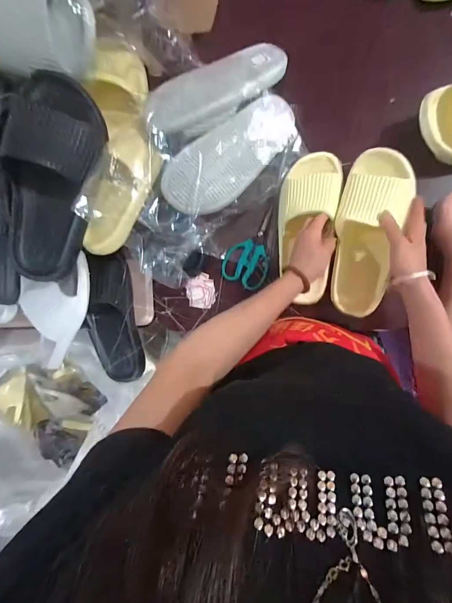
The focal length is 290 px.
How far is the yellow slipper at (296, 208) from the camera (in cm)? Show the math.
Edges: (318, 151), (294, 303)
Real size across the view ≈ 25.9 cm
Size in pixels = √((318 − 294)² + (303 − 151)²) = 154 px
Distance = focal length × real size / size in pixels = 290 × 25.9 / 154 = 48.8 cm
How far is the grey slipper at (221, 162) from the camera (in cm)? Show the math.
Edges: (167, 202), (294, 116)
Real size across the view ≈ 25.8 cm
Size in pixels = √((294 − 167)² + (202 − 116)²) = 153 px
Distance = focal length × real size / size in pixels = 290 × 25.8 / 153 = 48.9 cm
